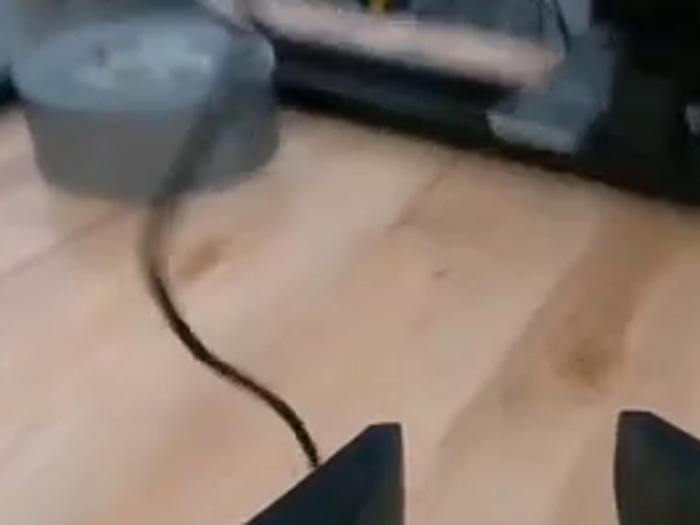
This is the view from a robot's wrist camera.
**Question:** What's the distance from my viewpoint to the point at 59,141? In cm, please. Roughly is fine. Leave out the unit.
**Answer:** 45

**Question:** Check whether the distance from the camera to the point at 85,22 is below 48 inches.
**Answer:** no

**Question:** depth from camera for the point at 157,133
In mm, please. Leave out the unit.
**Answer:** 434

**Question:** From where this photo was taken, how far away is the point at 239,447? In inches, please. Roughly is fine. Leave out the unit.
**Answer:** 12

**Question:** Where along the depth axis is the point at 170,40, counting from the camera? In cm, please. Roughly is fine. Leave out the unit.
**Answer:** 51

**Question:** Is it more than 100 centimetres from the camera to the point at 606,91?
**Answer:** no

